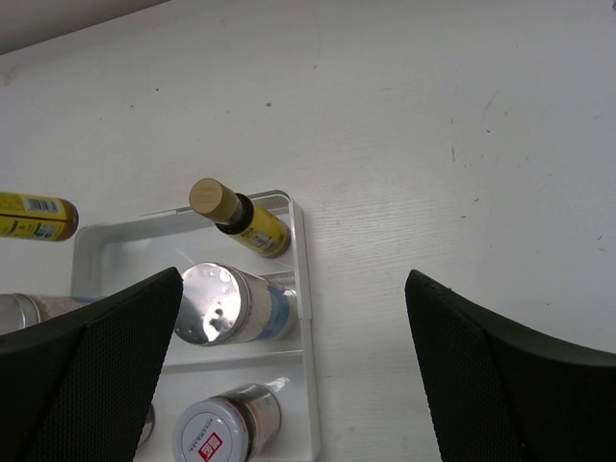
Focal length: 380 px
measured depth of pixel [273, 100]	47 centimeters.
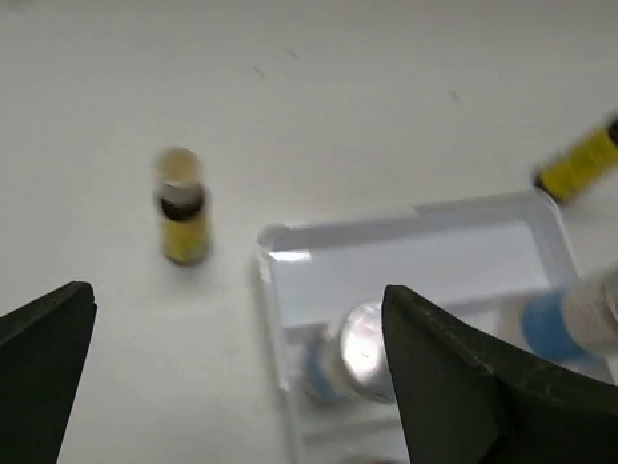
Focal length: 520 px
measured depth of pixel [241, 280]	46 centimeters.
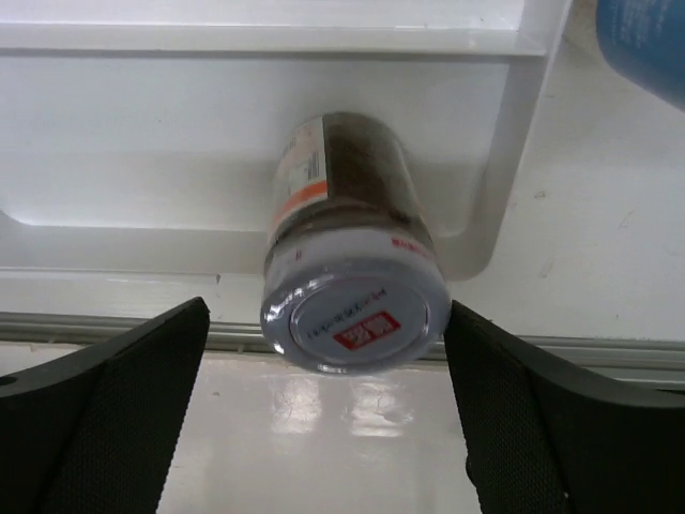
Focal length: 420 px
measured depth of pixel [93, 174]	21 centimeters.
